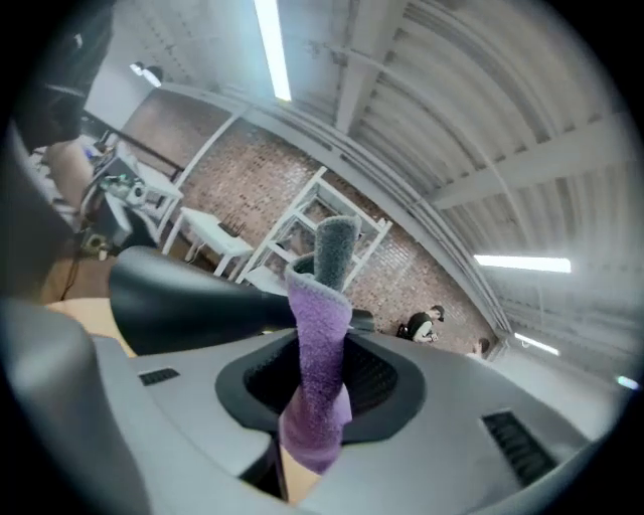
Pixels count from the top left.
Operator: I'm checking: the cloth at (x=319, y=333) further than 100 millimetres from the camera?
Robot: No.
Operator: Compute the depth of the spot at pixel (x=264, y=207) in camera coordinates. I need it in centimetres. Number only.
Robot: 215.2
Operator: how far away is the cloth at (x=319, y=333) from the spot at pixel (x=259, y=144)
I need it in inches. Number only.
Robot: 117.0
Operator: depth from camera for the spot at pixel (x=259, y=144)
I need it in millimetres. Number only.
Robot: 2128
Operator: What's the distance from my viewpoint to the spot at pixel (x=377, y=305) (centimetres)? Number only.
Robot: 225.4
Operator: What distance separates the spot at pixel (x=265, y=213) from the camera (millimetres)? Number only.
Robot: 2155
